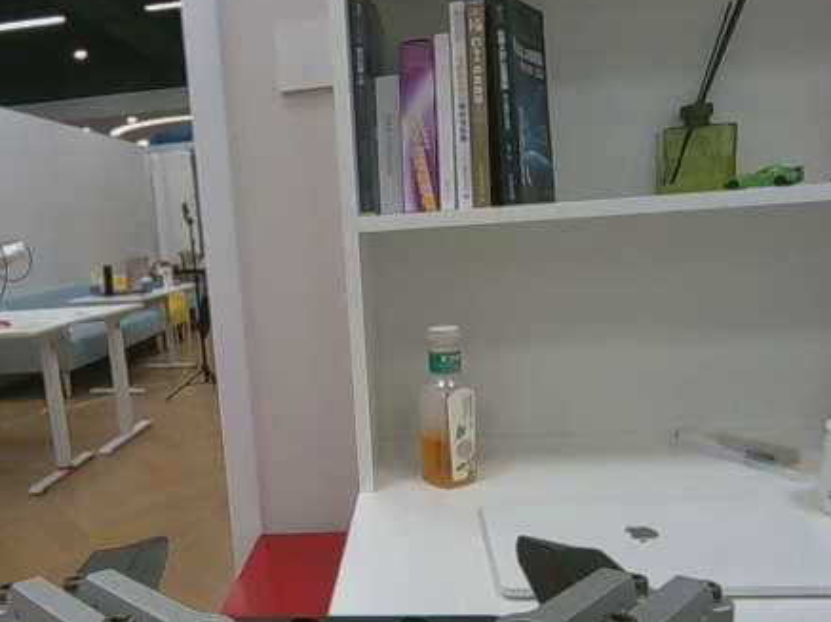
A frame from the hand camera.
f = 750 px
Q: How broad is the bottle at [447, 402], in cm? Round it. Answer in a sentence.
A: The physical width of the bottle at [447, 402] comes out to 7 centimetres.
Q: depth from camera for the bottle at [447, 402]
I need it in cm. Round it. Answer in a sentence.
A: The estimated depth of the bottle at [447, 402] from the camera is 92 centimetres.
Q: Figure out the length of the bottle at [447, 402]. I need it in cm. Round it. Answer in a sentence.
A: The estimate for the length of the bottle at [447, 402] is 20 centimetres.
